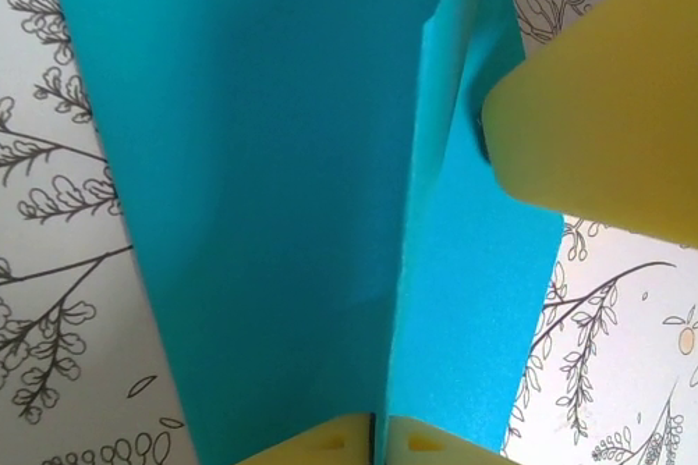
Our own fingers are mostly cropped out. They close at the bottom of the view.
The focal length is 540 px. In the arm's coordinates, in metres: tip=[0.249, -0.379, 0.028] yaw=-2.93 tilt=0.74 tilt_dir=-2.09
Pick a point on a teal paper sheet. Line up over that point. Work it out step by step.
Teal paper sheet: at (269, 56)
Where the gripper would land: (342, 427)
Error right in the picture ≈ -0.017 m
Error up in the picture ≈ 0.068 m
Picture right, in the arm's axes = (cos(yaw), sin(yaw)) = (cos(-2.93), sin(-2.93)) = (-0.978, -0.210)
Picture up, in the arm's axes = (-sin(yaw), cos(yaw)) = (0.210, -0.978)
Move = error right · picture right + error up · picture up = -0.017 · (-0.978, -0.210) + 0.068 · (0.210, -0.978) = (0.031, -0.063) m
New position = tip + move = (0.249, -0.379) + (0.031, -0.063) = (0.280, -0.442) m
Length of the move = √(0.031² + (-0.063)²) = 0.070 m
Lined up already (within 0.02 m)? 0.070 ≥ 0.02, so no
